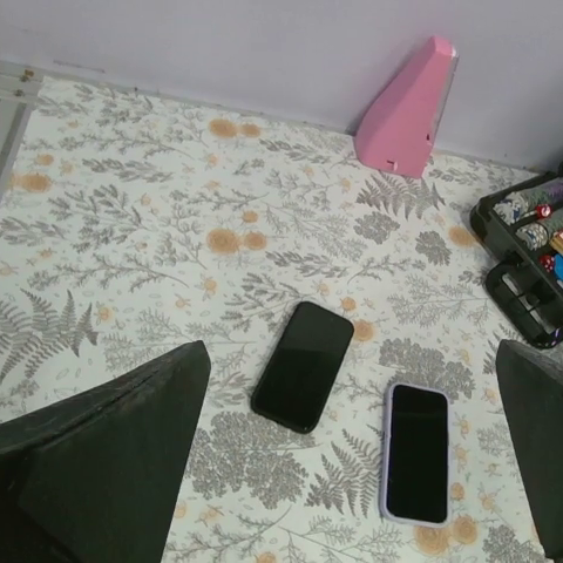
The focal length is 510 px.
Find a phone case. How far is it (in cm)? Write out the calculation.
Pixel: (385, 463)
Opposite edges: (413, 523), (416, 386)
Apparent size = sqrt((416 - 413)^2 + (523 - 386)^2) = 137 px
Actual size: about 14.7 cm
Depth = focal length * actual size / apparent size = 510 * 14.7 / 137 = 54.7 cm
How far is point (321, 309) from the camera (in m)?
0.61
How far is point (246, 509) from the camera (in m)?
0.47
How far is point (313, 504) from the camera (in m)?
0.50
